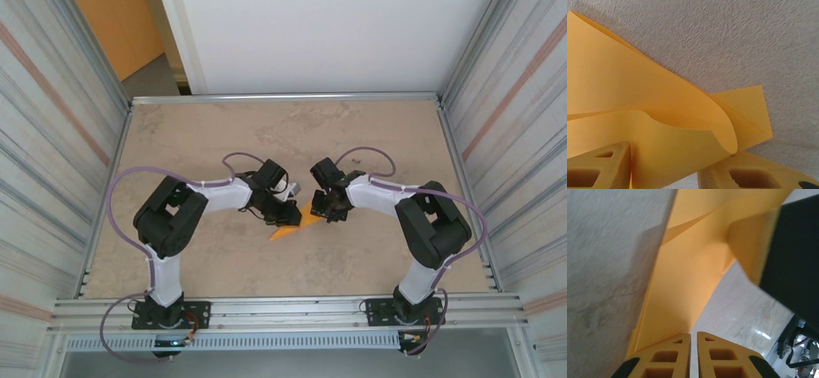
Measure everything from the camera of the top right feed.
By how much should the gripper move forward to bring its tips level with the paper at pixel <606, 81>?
Approx. 0.9 centimeters
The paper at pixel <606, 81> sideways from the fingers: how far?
Left 2.1 centimeters
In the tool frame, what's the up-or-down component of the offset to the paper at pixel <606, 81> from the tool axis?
Up 2.5 centimeters
